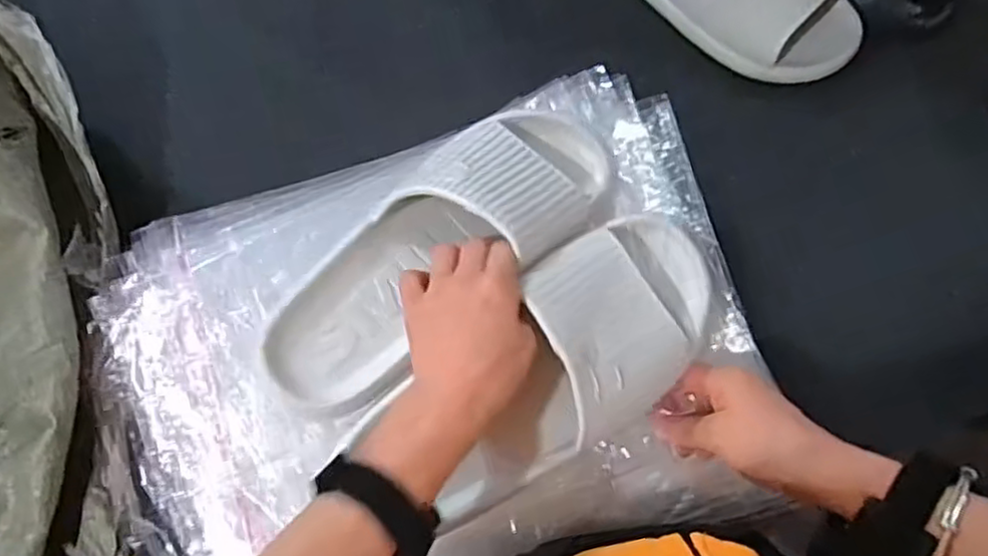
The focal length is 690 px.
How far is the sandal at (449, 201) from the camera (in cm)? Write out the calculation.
Edge pixels: (275, 382), (586, 128)
Physical size ≈ 26.8 cm
Size in pixels = √((586 − 275)² + (382 − 128)²) = 402 px
Distance = focal length × physical size / size in pixels = 690 × 26.8 / 402 = 46.0 cm
